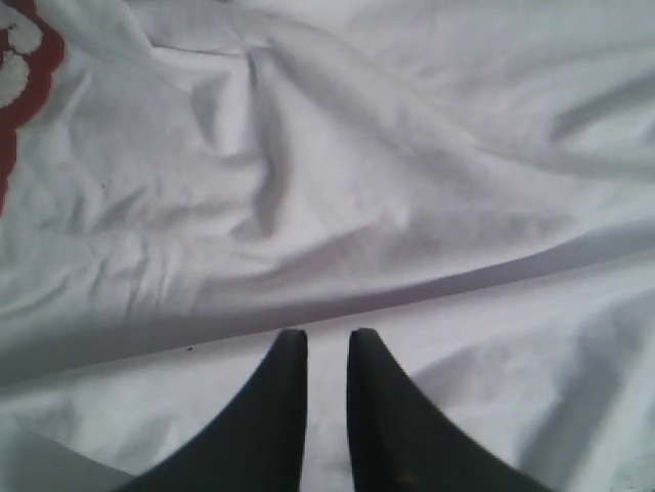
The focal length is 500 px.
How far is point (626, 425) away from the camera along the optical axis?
225 mm

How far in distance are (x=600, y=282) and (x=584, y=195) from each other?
3.8cm

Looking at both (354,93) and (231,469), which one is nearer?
(231,469)

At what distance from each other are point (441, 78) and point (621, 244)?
0.346 feet

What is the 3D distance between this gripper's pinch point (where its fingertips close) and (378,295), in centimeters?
11.5

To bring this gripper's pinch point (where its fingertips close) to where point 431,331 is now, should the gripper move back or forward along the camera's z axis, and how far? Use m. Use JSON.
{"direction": "forward", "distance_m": 0.111}

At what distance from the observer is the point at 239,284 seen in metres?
0.24

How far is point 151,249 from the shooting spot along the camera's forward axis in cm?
24.7

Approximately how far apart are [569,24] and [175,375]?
0.777ft

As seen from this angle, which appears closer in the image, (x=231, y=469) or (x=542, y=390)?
(x=231, y=469)

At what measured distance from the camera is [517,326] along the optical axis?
0.23 metres

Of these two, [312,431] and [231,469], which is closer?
[231,469]

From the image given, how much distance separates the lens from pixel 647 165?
8.47 inches

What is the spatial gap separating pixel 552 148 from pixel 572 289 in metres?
0.06

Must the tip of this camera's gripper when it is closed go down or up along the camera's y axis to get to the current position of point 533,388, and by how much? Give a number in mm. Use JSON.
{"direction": "down", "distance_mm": 41}

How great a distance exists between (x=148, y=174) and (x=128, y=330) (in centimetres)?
7.8

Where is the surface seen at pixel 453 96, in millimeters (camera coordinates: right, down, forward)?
(56, -57, 223)

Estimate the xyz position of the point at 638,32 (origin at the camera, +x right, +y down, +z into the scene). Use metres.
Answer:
(0.129, -0.081, 0.211)

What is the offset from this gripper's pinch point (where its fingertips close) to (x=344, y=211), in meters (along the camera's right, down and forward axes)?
(0.009, -0.039, 0.111)

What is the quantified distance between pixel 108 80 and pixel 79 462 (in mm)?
192

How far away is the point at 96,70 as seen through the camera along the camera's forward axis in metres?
0.24

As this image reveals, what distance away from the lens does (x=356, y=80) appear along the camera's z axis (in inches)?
8.89

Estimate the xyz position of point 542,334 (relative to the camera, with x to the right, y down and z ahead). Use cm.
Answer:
(9.7, 4.8, 22.7)

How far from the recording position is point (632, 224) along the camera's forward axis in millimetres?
218

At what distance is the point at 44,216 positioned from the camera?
0.25 metres
